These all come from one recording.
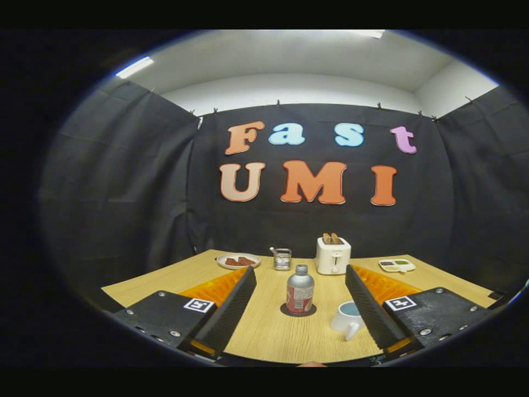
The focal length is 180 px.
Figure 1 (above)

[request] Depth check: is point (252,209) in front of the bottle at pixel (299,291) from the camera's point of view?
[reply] no
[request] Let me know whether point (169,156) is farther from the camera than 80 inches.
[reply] no
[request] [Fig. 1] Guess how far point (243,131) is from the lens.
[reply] 47.7 inches
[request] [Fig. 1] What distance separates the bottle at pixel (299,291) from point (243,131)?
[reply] 46.5 inches
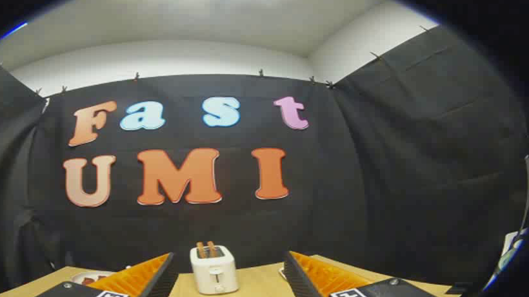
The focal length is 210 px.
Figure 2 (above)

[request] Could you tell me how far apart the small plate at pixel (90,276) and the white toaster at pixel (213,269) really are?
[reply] 24.3 inches
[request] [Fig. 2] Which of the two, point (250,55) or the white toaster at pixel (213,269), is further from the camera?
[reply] point (250,55)
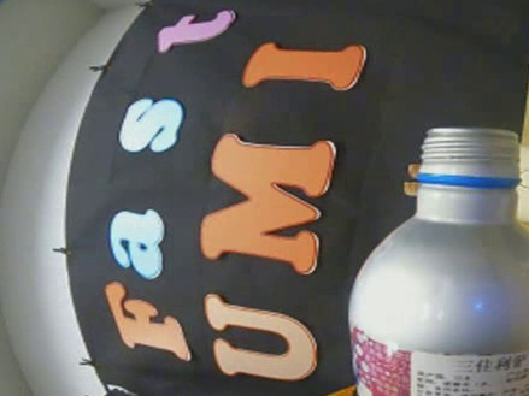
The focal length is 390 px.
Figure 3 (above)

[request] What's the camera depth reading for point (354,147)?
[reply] 34.7 inches
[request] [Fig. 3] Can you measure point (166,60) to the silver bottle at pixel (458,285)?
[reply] 45.1 inches
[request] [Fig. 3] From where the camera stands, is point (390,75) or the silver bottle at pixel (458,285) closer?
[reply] the silver bottle at pixel (458,285)
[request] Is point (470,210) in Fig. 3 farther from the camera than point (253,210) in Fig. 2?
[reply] no
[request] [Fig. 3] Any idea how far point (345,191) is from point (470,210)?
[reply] 31.9 inches
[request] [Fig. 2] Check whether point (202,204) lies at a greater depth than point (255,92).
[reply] no
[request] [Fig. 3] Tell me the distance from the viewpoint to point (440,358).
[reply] 3.2 inches
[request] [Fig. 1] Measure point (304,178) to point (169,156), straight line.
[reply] 37.9 inches
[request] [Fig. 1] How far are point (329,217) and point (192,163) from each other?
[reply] 42.5 inches
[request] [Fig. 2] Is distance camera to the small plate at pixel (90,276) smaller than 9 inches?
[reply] no
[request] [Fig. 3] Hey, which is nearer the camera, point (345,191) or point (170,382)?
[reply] point (345,191)
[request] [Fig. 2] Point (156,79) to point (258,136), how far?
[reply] 27.1 inches
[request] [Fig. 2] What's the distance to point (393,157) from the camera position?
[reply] 37.4 inches
